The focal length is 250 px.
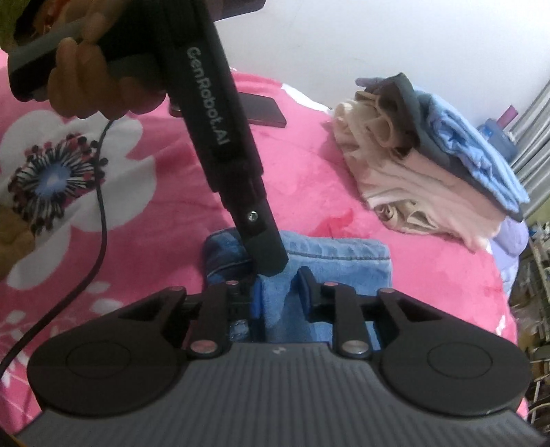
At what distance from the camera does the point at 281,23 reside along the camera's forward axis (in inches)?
31.50

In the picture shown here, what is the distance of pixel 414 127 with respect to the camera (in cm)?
22.4

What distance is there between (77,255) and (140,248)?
0.057 metres

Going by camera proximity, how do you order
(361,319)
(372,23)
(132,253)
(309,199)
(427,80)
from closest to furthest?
(361,319)
(132,253)
(309,199)
(372,23)
(427,80)

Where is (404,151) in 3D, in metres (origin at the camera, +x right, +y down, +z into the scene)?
(0.142, -0.071, 0.264)

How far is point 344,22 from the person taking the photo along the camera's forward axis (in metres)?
0.791

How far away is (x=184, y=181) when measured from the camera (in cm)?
23.8

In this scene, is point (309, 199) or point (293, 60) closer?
point (309, 199)

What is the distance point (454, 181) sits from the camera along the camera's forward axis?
266mm

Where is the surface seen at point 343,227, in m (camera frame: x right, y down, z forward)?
(0.073, 0.016, 0.292)

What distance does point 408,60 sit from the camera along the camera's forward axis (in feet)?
2.925

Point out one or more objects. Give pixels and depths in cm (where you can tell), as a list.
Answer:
- dark phone (265, 113): 35.3 cm
- jeans (337, 254)

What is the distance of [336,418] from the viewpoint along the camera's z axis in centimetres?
3.4

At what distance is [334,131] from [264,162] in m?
0.147

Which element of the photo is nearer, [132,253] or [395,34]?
[132,253]

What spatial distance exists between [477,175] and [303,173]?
0.738ft

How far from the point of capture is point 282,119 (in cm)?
36.3

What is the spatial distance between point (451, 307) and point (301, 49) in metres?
1.003
